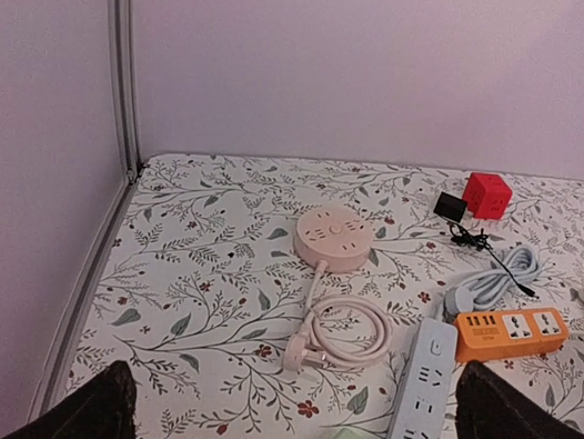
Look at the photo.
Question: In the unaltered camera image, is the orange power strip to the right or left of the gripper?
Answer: Right

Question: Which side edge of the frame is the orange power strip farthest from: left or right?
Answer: Left

